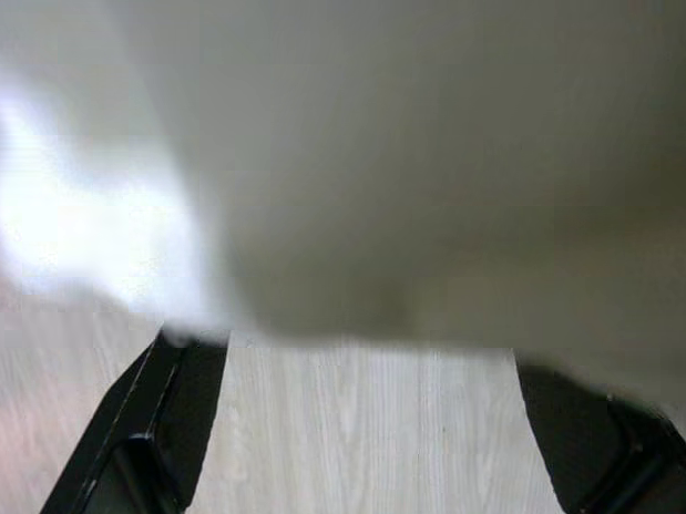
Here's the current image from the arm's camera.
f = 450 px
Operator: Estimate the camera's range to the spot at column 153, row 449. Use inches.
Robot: 2.6 inches
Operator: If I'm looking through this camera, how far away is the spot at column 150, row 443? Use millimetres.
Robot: 65 millimetres
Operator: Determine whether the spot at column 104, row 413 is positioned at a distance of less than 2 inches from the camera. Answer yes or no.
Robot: No
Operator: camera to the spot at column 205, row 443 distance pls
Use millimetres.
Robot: 87 millimetres
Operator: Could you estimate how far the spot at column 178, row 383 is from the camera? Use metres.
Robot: 0.074 metres
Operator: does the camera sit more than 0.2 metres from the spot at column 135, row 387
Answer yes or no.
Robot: No
